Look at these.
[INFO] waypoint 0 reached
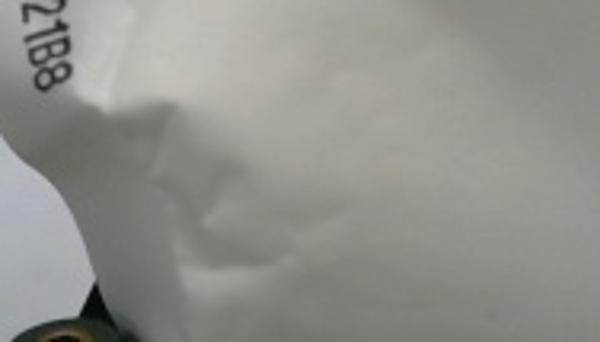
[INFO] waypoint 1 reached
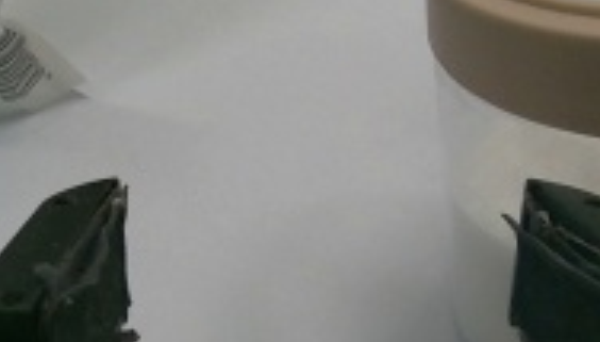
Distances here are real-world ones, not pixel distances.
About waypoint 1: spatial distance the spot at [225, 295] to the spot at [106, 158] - 95 mm
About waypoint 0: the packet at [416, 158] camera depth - 63 mm
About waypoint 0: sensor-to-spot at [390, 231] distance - 62 mm
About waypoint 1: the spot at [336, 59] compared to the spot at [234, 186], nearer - the spot at [234, 186]
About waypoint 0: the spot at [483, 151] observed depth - 62 mm
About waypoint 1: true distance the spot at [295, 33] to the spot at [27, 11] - 183 mm
